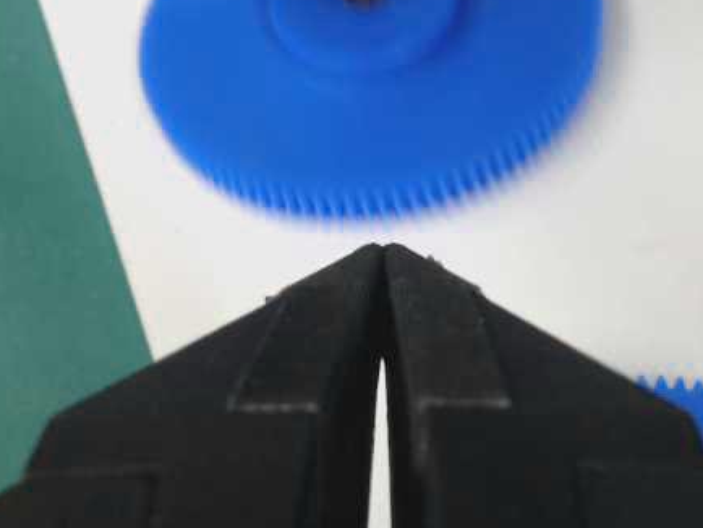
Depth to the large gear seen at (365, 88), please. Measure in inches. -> 12.9
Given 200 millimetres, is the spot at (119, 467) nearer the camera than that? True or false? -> true
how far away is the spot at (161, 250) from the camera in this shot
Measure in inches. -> 13.0
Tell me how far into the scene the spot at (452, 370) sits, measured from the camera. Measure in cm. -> 9.8
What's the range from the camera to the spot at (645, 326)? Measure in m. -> 0.287
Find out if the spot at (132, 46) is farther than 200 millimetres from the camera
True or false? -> true
